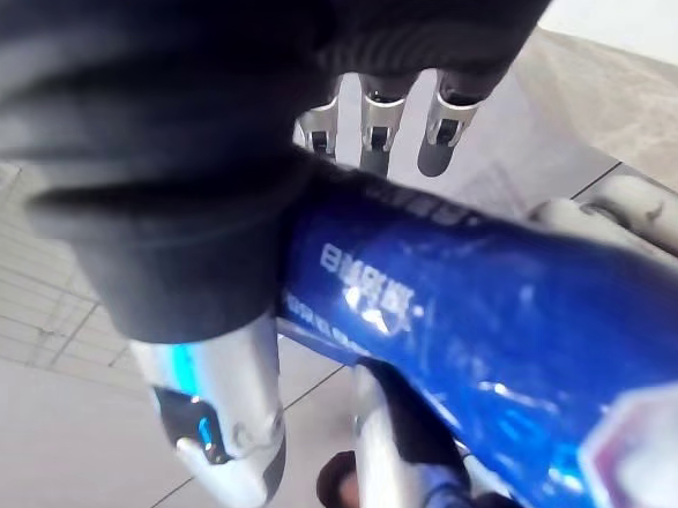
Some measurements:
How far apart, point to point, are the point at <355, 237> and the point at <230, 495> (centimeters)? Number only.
7.0
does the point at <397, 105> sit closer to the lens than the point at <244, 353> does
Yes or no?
no
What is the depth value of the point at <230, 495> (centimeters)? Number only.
8.1
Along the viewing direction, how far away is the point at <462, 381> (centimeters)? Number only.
6.1
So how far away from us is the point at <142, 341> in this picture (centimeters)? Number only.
6.4
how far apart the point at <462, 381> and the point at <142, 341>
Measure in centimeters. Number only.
6.0
